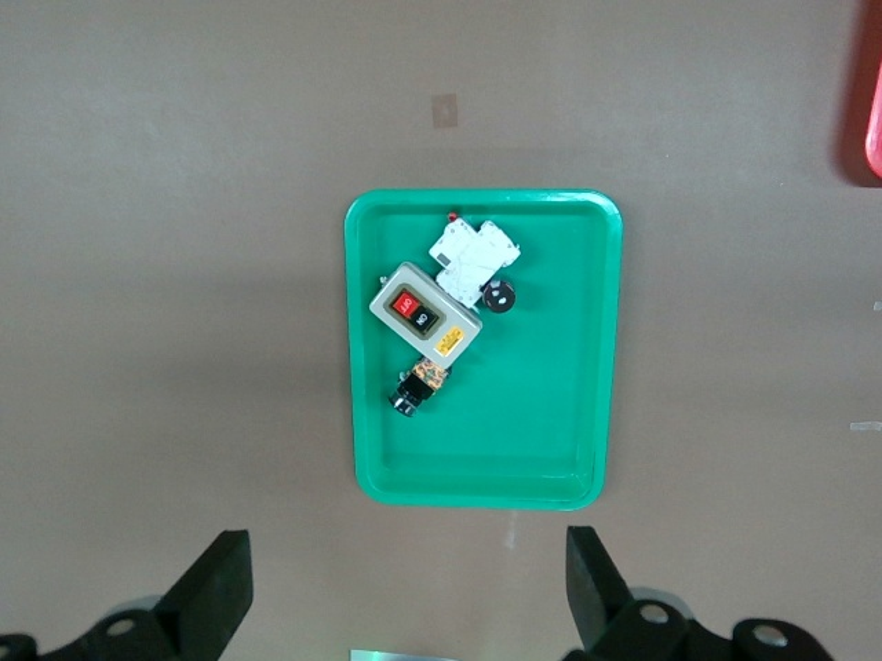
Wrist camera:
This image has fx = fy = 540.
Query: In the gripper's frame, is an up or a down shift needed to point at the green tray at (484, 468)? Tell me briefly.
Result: Go down.
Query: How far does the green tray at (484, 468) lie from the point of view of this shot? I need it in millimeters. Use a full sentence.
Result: The camera is separated from the green tray by 593 mm.
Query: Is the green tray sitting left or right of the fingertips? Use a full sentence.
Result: The side of the gripper that the green tray is on is the right.
